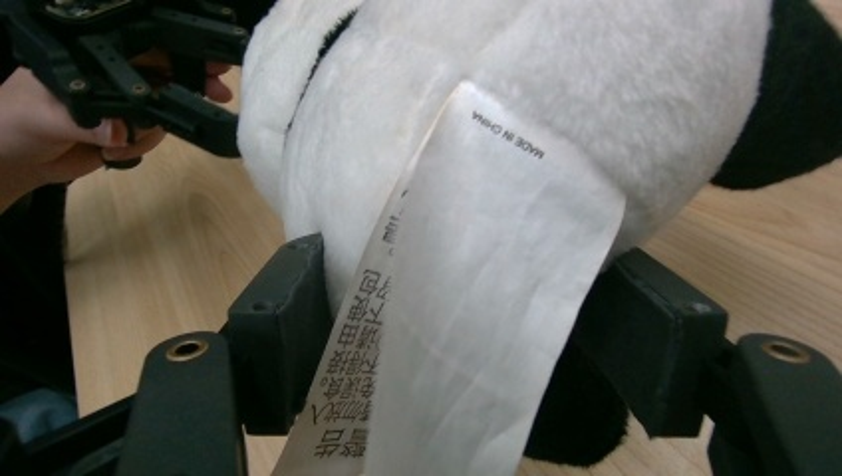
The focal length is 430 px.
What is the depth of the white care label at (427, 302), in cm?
7.2
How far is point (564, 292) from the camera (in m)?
0.071
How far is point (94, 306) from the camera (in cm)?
32.3
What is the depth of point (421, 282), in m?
0.070
